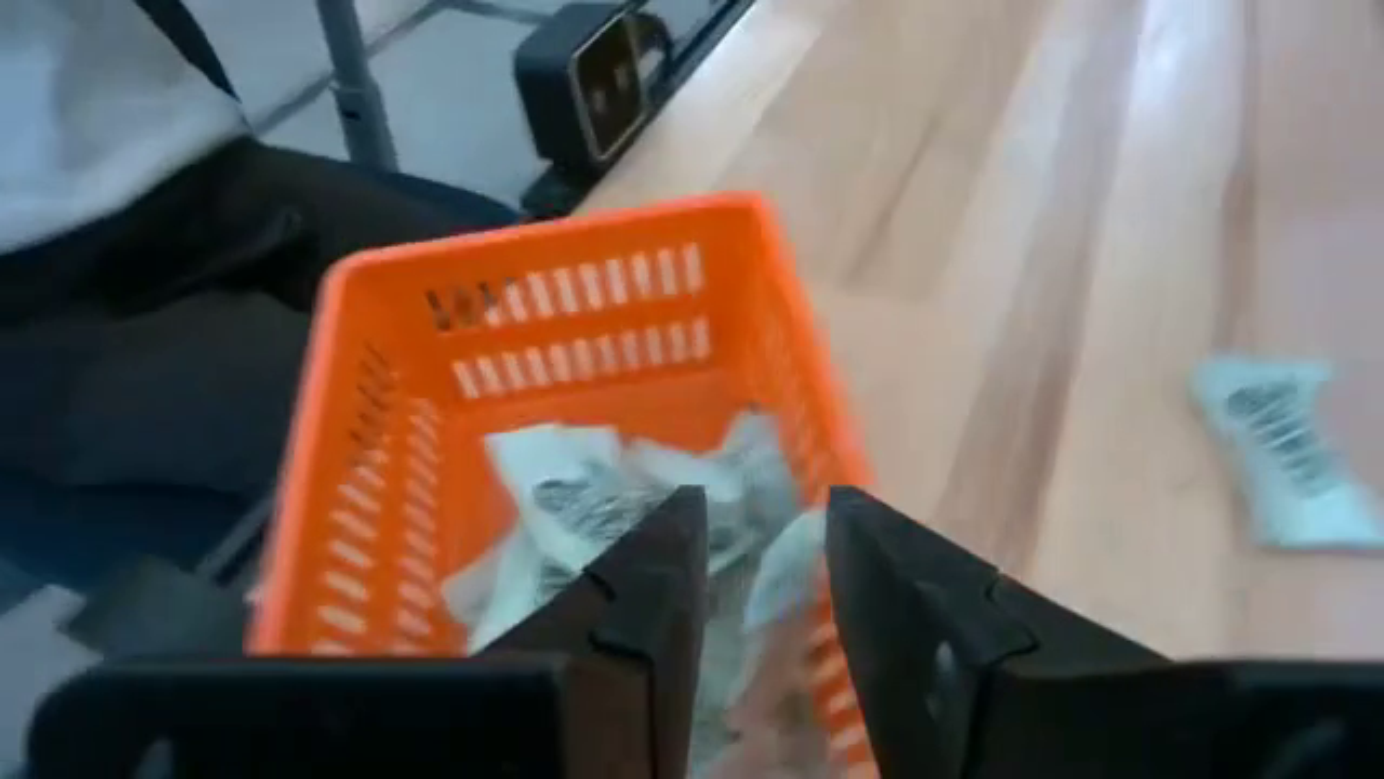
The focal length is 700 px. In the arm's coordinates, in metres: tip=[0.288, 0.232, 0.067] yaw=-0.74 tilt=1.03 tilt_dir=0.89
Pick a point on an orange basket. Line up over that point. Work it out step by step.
Orange basket: pixel (621, 321)
Spot straight below the gripper: (770, 605)
Offset right in the picture ~ -0.037 m
Offset up in the picture ~ 0.087 m
Picture right, in the arm's axes = (cos(yaw), sin(yaw)) = (cos(-0.74), sin(-0.74)) = (0.738, -0.674)
Picture up, in the arm's axes = (-sin(yaw), cos(yaw)) = (0.674, 0.738)
Move = offset right * picture right + offset up * picture up = -0.037 * (0.738, -0.674) + 0.087 * (0.674, 0.738) = (0.031, 0.089) m
Target = tip + move = (0.288, 0.232) + (0.031, 0.089) = (0.319, 0.321) m
Distance to move = sqrt(0.031**2 + 0.089**2) = 0.094 m
Lined up already (within 0.02 m)? 0.094 >= 0.02, so no
